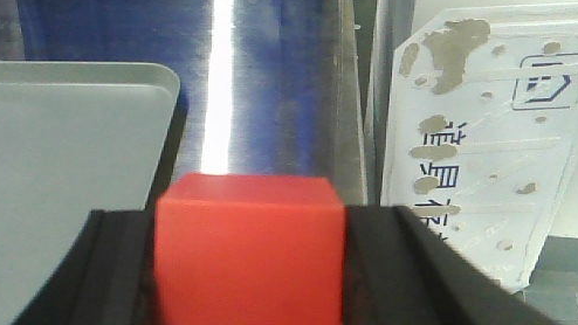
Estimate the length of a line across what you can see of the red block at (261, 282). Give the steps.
Real size: about 3.1 cm
Endpoints: (156, 280), (341, 284)
Size in the image = sqrt((341 - 156)^2 + (284 - 280)^2) = 185 px
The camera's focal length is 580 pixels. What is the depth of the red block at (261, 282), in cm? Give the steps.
Depth = focal length * real size / size in the image = 580 * 3.1 / 185 = 9.7 cm
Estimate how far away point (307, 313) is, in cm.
9.9
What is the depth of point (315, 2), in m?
0.546
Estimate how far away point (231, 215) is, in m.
0.097
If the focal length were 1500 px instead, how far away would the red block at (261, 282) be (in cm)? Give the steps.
Depth = focal length * real size / size in the image = 1500 * 3.1 / 185 = 25.1 cm
